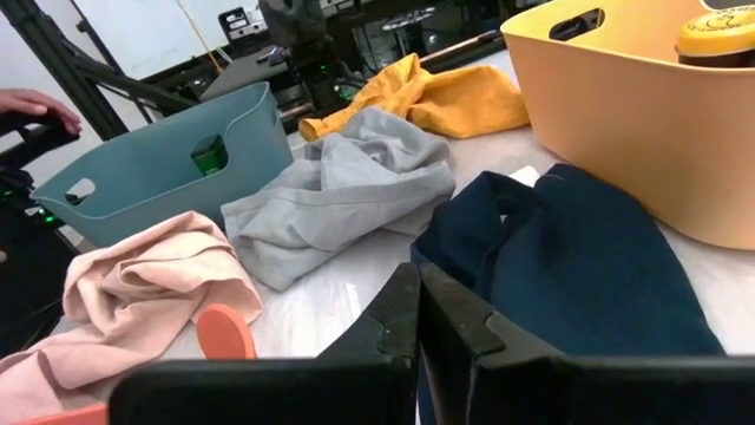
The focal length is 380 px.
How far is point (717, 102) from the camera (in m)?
0.172
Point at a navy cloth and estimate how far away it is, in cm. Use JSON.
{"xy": [590, 272], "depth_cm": 23.3}
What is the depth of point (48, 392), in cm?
25.6
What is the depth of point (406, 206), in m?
0.301
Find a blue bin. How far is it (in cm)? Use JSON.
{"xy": [165, 165], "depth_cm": 56.6}
